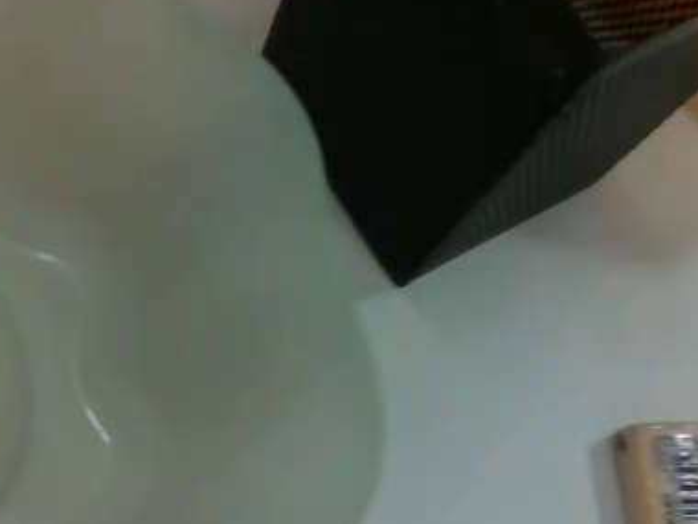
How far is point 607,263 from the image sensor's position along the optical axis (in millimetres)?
305

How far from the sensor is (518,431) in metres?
0.279

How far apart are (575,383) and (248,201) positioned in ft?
0.347

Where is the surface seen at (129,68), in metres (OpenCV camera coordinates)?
(-0.047, -0.041, 0.242)

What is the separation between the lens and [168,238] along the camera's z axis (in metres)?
0.248

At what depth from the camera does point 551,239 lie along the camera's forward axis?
30.3 centimetres

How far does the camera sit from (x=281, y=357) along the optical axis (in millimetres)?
225

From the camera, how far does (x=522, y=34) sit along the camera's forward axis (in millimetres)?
202

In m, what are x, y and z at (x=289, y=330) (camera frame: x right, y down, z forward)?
(-0.012, 0.014, 0.225)

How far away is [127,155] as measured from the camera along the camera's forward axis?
0.249m

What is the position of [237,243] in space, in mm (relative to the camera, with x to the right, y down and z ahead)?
(-23, -4, 235)

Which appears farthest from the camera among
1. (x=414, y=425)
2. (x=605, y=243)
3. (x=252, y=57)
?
(x=605, y=243)

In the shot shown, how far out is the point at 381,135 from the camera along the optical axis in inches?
10.23

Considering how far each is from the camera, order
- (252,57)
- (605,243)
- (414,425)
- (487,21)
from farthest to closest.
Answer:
(605,243)
(414,425)
(252,57)
(487,21)

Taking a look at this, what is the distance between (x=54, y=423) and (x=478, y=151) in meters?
0.110

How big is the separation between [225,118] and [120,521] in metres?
0.089

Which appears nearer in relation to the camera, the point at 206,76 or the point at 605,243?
the point at 206,76

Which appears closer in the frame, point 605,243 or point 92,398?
point 92,398

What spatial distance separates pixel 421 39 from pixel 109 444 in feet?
0.363

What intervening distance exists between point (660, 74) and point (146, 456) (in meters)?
0.134

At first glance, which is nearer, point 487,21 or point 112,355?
point 487,21

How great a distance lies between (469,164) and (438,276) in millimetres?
59

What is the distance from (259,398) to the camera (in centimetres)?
22.7
